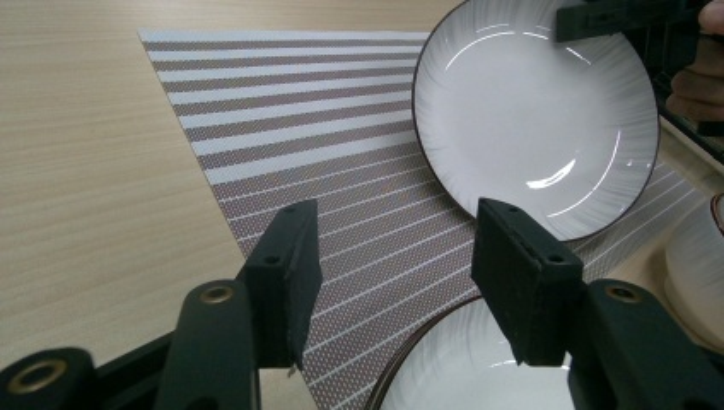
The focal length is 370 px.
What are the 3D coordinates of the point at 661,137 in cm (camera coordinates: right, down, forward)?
(36.5, -8.2, 44.8)

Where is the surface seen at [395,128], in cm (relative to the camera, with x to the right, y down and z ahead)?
(2.5, -5.9, 28.6)

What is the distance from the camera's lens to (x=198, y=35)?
28.0 centimetres

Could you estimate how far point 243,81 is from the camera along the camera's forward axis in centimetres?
26.2

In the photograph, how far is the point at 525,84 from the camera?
0.906ft

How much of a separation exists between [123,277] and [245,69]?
0.17 metres

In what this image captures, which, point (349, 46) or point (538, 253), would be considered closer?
point (538, 253)

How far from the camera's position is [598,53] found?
10.84 inches

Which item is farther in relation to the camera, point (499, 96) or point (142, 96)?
point (499, 96)

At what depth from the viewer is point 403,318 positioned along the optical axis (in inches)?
7.42

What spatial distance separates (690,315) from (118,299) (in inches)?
13.07

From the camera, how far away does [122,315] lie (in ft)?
0.49

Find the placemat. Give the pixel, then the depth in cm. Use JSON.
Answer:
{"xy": [282, 128], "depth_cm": 24.5}

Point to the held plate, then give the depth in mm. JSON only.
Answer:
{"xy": [535, 120], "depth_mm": 276}

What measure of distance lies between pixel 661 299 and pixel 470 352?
7.55 inches

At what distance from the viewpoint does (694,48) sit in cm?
24.5

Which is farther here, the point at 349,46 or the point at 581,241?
the point at 349,46

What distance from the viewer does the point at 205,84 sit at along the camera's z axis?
0.25m

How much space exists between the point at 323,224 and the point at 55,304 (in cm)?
12.1
